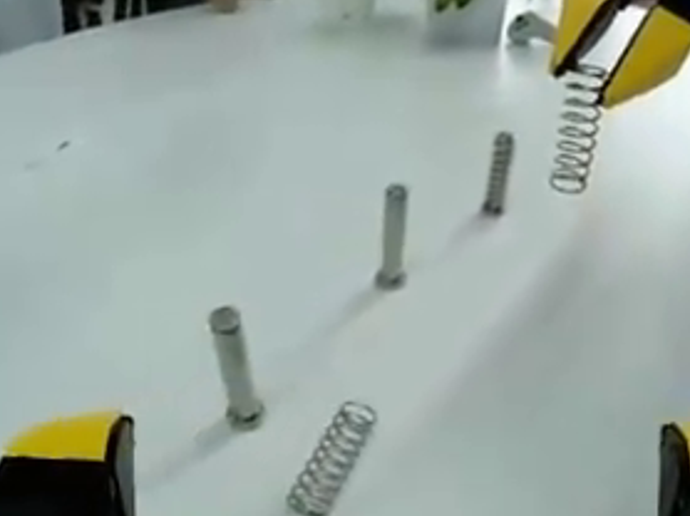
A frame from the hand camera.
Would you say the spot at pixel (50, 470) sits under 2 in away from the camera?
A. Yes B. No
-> B
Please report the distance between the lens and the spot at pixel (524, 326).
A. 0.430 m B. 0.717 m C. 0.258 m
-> C
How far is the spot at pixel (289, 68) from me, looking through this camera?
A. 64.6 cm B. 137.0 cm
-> A
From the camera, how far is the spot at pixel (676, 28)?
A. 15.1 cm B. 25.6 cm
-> A
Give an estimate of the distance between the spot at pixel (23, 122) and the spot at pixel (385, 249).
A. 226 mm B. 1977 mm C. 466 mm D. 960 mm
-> C
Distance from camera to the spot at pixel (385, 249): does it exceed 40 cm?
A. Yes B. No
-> B
